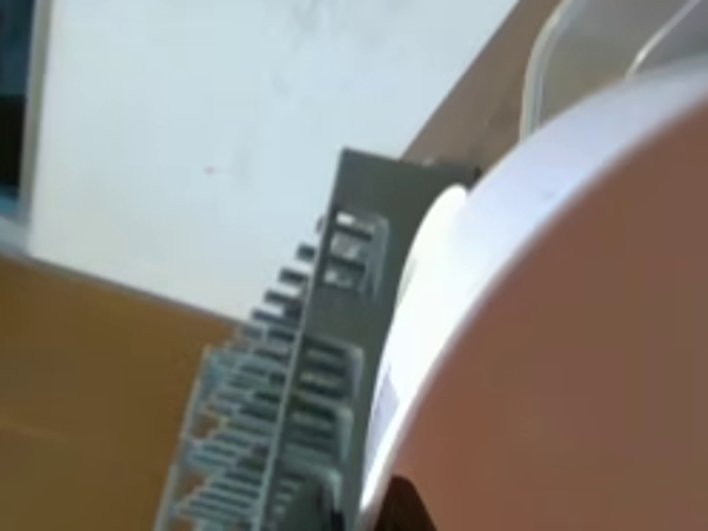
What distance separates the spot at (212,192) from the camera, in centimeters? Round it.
102 centimeters
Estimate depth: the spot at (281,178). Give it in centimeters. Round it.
97 centimeters
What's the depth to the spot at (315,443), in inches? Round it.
22 inches
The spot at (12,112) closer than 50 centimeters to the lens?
no
